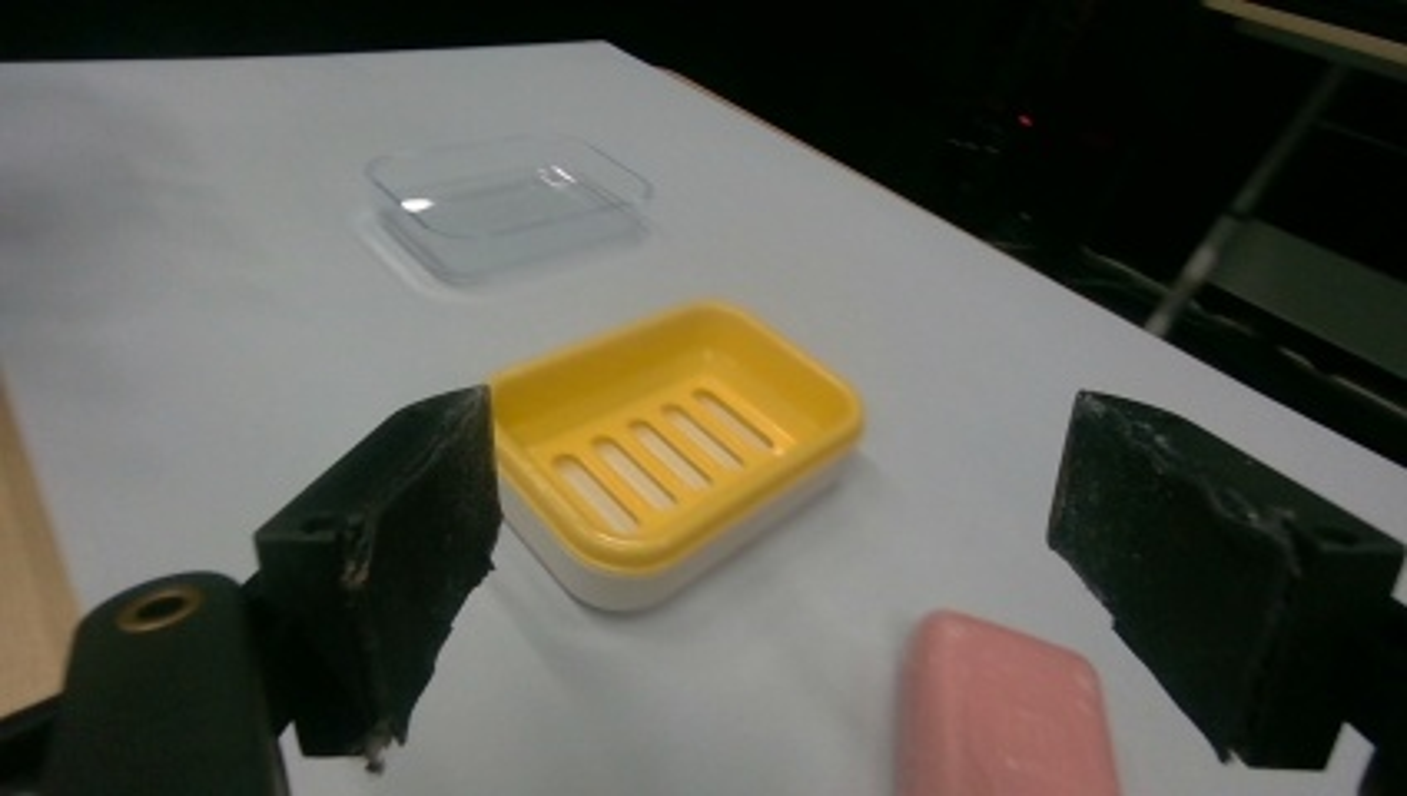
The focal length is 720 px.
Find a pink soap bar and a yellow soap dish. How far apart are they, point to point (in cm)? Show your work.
Pink soap bar: pixel (1003, 724), depth ≈ 18.5 cm
Yellow soap dish: pixel (675, 426), depth ≈ 28.0 cm
Offset in the image plane ≈ 11.5 cm
Depth offset = 28.0 − 18.5 = 9.5 cm
Distance = √(offset in the image plane² + depth offset²) = √(11.5² + 9.5²) = 14.9 cm
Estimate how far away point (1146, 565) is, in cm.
7.8
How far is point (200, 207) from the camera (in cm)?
35.6
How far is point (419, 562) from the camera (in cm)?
7.0
